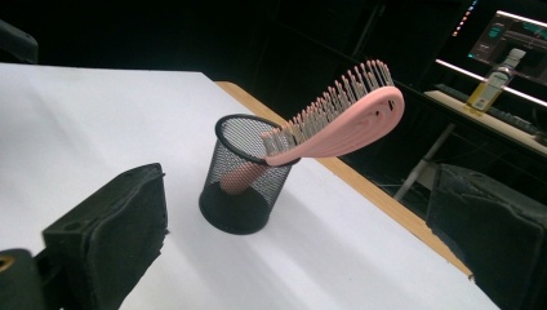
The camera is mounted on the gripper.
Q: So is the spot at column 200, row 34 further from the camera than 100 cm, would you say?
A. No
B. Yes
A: B
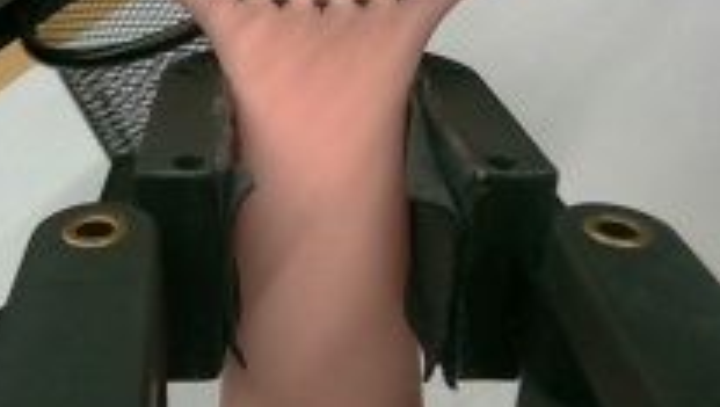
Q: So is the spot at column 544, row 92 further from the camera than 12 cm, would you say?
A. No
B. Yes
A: B
